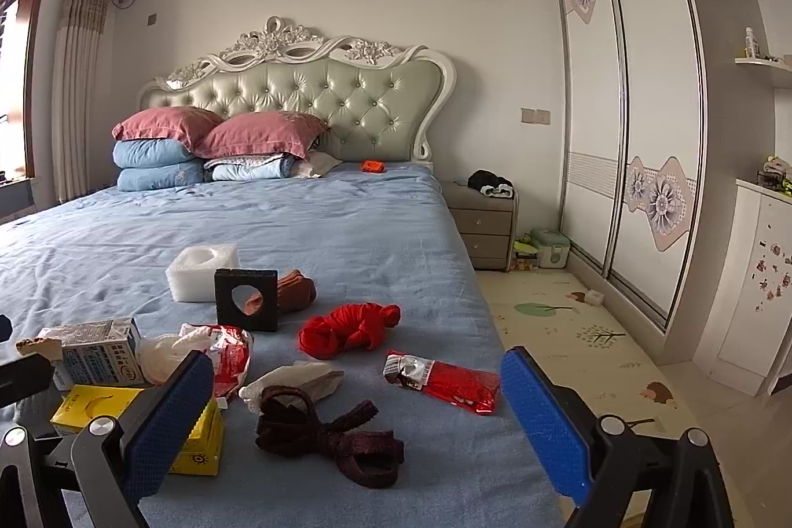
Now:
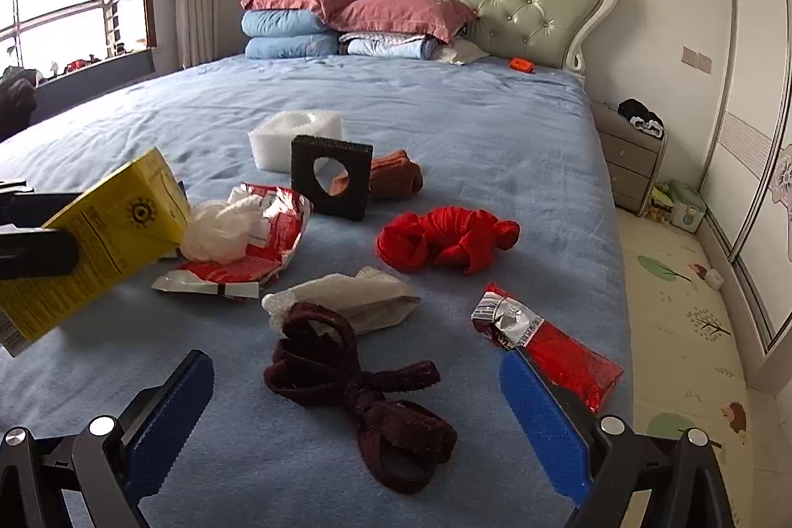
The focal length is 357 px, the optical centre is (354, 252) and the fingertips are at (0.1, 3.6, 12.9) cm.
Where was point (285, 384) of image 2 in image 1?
[274, 444]
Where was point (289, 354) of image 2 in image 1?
[270, 423]
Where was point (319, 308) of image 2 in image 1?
[282, 387]
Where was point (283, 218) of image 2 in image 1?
[231, 349]
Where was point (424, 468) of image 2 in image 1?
[390, 465]
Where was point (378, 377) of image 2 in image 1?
[337, 421]
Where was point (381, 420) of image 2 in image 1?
[350, 446]
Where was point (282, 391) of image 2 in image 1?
[273, 449]
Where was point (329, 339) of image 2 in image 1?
[294, 408]
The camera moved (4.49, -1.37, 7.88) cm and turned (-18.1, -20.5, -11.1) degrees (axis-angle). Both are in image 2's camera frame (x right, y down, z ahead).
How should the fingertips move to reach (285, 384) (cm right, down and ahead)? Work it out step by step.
Same point in image 1: (274, 444)
Lens distortion: too large to triangulate
Estimated depth ≈ 16.3 cm
Right of the camera ≈ -3.4 cm
Down from the camera ≈ 6.4 cm
From the fingertips = (right, down, depth) − fingertips = (-3.4, 6.4, 16.3) − (0.1, 3.6, 12.9) = (-3.5, 2.8, 3.4) cm
Would closing now pinch that exact spot? no
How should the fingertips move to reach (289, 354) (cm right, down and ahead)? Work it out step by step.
Same point in image 1: (270, 423)
Lens distortion: too large to triangulate
Estimated depth ≈ 16.4 cm
Right of the camera ≈ -3.1 cm
Down from the camera ≈ 4.9 cm
From the fingertips = (right, down, depth) − fingertips = (-3.1, 4.9, 16.4) − (0.1, 3.6, 12.9) = (-3.2, 1.3, 3.5) cm
Would closing now pinch that exact spot? no
